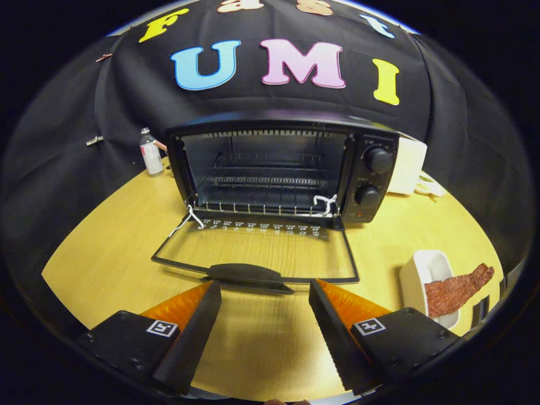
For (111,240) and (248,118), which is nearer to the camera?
(248,118)

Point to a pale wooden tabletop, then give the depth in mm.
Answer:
(112, 264), 225 mm

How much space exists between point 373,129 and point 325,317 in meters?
0.24

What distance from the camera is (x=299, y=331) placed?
0.15 meters

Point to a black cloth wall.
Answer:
(61, 163)

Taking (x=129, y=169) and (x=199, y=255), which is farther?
(x=129, y=169)

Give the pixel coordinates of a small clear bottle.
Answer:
[151,152]

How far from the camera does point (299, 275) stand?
216 mm

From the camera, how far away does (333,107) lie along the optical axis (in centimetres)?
65.1

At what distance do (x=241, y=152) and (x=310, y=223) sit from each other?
0.25m

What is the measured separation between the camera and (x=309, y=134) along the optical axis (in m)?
0.21

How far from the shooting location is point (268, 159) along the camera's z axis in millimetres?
419

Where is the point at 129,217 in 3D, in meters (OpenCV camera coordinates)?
(-0.346, 0.038, 0.358)

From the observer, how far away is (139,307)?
0.16m

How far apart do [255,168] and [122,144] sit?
2.706 feet

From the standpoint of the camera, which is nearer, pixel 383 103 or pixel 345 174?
pixel 345 174

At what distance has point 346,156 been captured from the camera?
22.3 cm

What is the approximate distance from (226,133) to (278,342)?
284 mm

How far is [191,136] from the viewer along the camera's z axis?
22.2cm

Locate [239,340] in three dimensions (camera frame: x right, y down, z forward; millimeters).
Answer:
(-30, 165, 138)
